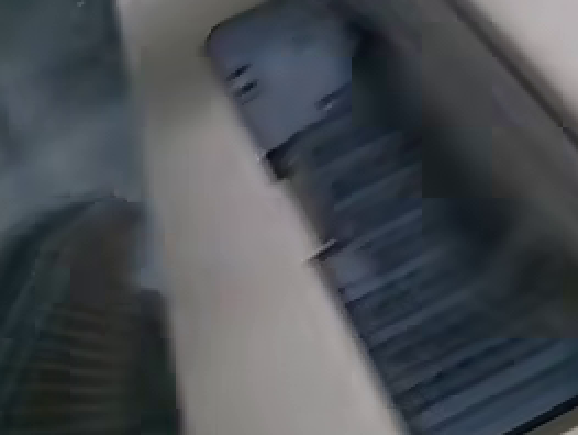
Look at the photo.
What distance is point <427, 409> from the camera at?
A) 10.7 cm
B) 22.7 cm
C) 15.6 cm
B)
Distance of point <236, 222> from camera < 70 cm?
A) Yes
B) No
A)
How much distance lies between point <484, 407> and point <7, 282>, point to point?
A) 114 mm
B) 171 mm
B)
